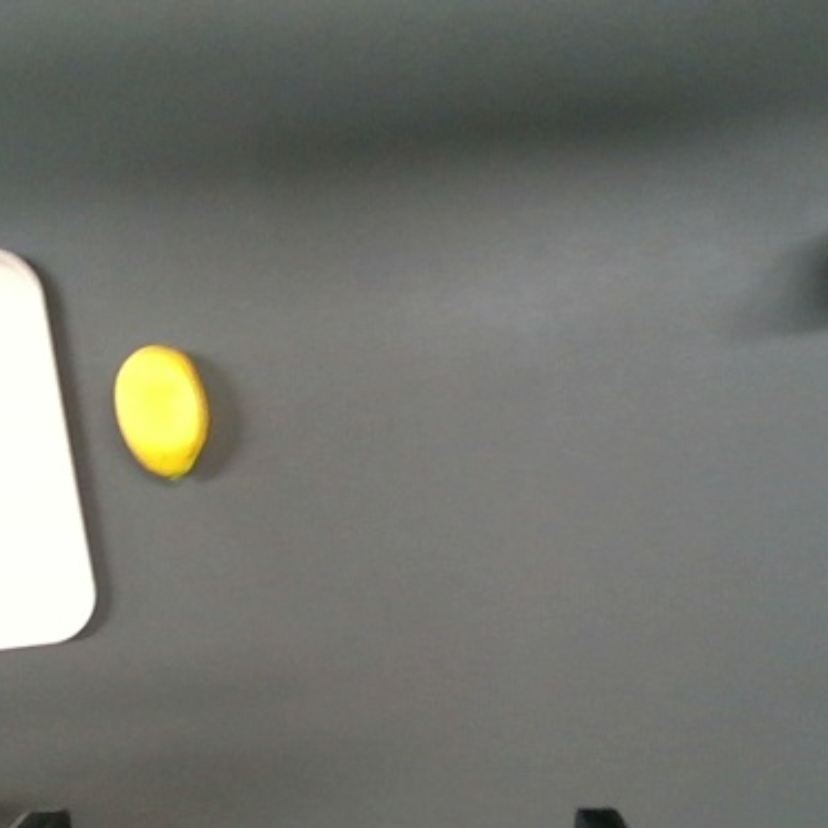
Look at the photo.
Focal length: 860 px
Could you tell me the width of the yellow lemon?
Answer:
2.2 inches
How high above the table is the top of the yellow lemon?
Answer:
1.7 inches
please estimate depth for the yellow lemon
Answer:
21.4 inches
